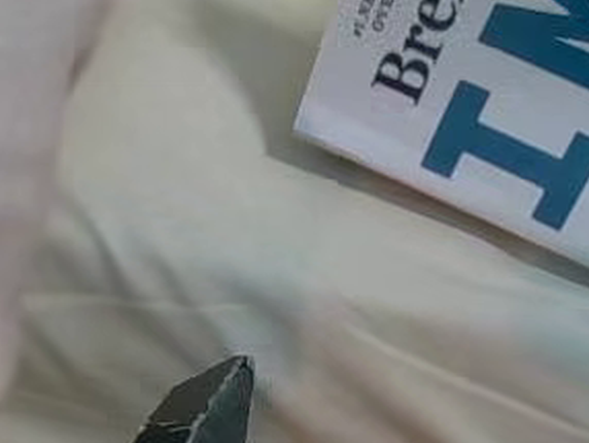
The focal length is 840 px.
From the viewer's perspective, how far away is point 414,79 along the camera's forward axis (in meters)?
0.20

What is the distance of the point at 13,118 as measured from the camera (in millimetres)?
147

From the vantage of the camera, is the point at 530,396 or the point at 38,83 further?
the point at 530,396

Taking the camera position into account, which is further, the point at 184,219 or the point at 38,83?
the point at 184,219

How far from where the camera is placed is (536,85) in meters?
0.19

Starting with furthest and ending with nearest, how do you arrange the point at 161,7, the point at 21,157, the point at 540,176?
the point at 161,7 > the point at 540,176 > the point at 21,157

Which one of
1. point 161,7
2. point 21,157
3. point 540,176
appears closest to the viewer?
point 21,157

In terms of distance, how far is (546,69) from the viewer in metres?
0.18

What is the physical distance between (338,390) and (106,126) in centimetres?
8.6

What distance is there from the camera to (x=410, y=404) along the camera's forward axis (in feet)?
0.67

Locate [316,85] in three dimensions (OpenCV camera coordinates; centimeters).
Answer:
(0.6, -3.2, 20.4)

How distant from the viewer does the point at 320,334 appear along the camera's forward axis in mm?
198

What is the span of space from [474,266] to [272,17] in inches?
3.75

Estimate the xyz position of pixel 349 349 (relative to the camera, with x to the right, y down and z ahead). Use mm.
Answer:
(13, 31, 199)

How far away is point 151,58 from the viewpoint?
0.737 feet

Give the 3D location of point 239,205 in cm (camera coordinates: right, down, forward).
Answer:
(-1.3, -0.4, 20.4)

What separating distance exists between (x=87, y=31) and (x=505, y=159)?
9.9cm

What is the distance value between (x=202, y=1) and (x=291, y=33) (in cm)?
2.7

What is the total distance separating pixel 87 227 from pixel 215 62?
0.193 ft

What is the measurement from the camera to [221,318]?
0.20m

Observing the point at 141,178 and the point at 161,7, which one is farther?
the point at 161,7

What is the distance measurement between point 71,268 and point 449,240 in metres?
0.09

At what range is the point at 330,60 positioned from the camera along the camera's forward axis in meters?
0.20
